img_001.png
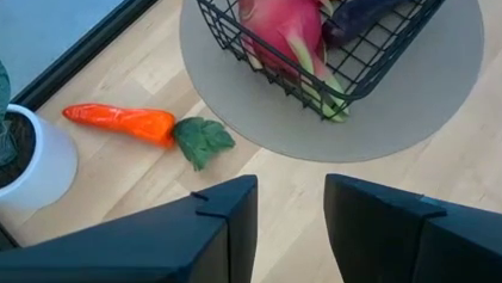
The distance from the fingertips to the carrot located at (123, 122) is 352 mm.
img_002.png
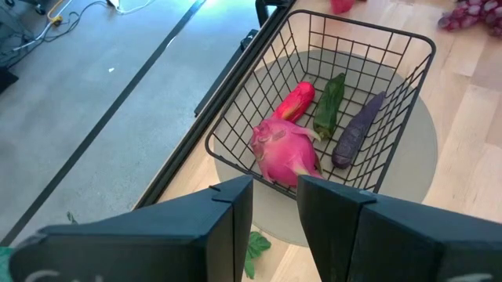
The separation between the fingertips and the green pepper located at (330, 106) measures 355 mm.
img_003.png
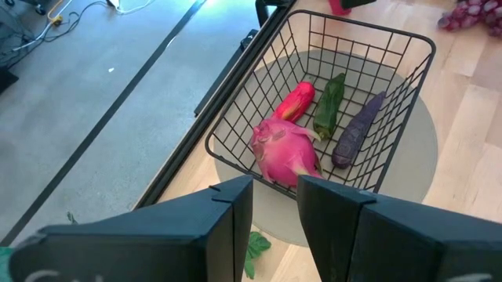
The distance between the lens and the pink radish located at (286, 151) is 353 mm.
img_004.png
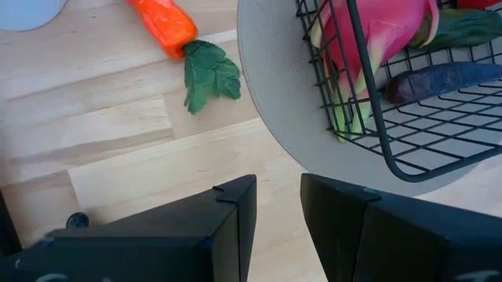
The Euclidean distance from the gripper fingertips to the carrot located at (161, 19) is 185 mm.
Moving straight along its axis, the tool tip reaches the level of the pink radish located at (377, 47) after 118 mm.
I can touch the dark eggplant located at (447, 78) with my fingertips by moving 194 mm to the right, 29 mm up and 176 mm forward.
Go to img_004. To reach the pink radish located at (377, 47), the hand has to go right.
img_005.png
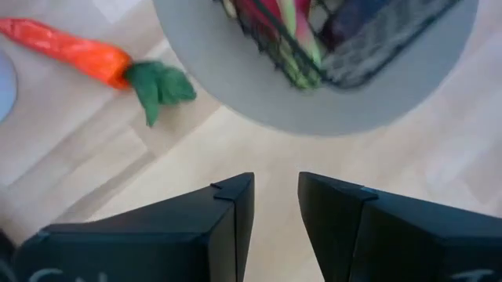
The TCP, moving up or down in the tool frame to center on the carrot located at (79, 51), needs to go 56 mm up.
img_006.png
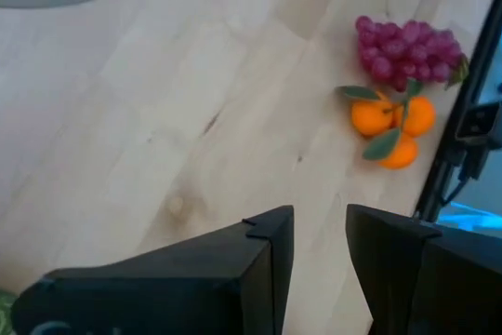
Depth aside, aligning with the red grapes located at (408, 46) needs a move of 105 mm to the right and 69 mm up.
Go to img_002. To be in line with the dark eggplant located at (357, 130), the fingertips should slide 155 mm to the right.
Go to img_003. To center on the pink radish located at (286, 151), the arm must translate right.
